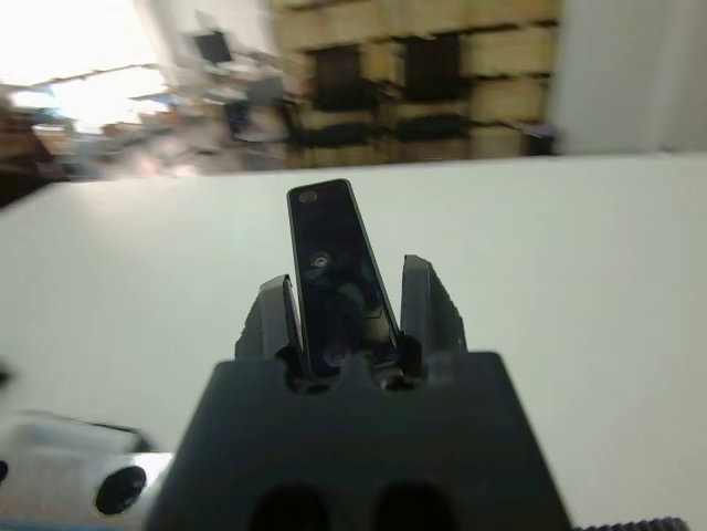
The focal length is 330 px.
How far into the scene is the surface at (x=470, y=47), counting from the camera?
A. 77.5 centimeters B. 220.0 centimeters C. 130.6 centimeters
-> B.
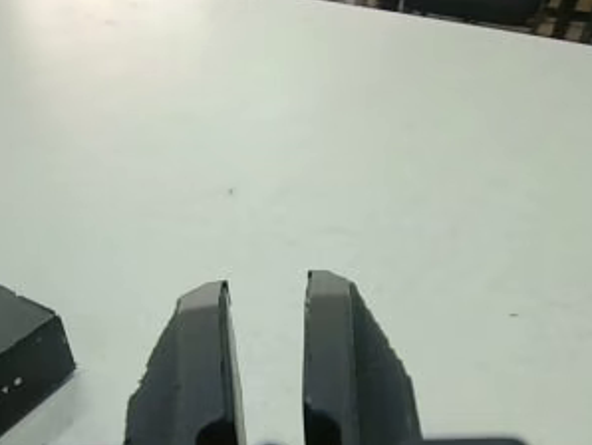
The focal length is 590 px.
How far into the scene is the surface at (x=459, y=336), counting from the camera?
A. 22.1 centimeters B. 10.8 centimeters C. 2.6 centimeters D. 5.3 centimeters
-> A.
